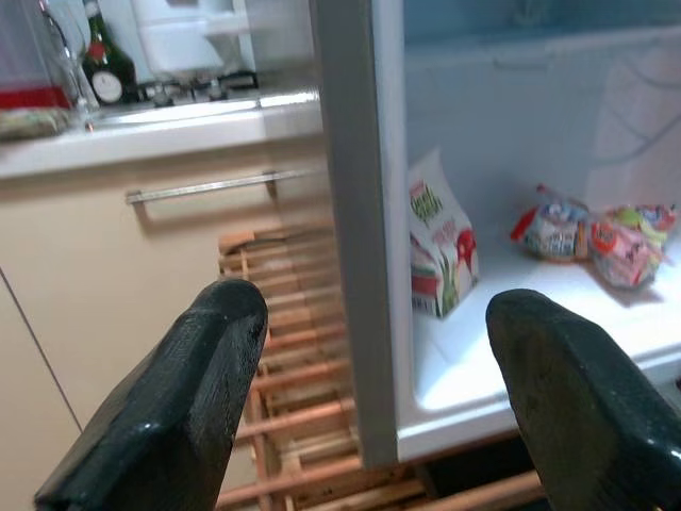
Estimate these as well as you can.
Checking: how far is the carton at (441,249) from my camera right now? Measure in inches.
12.4 inches
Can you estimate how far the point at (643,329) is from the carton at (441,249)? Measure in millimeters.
152 millimeters
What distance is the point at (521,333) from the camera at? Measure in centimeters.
8.6 centimeters
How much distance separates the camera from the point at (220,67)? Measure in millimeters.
819 millimeters
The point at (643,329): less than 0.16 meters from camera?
no
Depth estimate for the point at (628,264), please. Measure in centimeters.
31.5 centimeters
